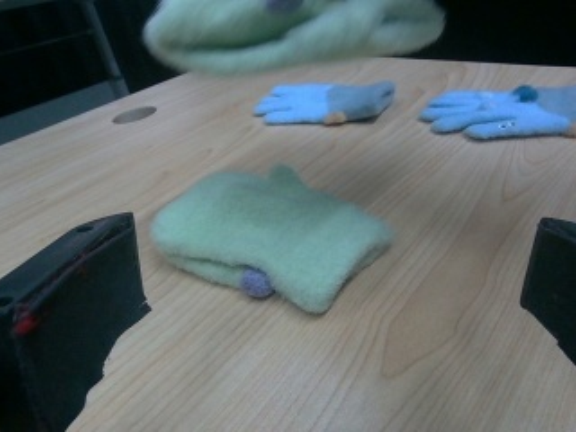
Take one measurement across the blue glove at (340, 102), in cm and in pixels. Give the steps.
Actual size ≈ 12.6 cm
Endpoints: (258, 105), (391, 101)
Size in the image = √((391 − 258)² + (105 − 101)²) = 133 px
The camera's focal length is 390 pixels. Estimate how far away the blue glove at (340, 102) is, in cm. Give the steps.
Depth = focal length × actual size / size in the image = 390 × 12.6 / 133 = 36.9 cm
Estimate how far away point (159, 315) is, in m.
0.18
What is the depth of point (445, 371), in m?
0.14
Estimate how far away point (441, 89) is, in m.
0.36
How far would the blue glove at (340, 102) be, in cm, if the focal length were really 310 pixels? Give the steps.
Depth = focal length × actual size / size in the image = 310 × 12.6 / 133 = 29.4 cm
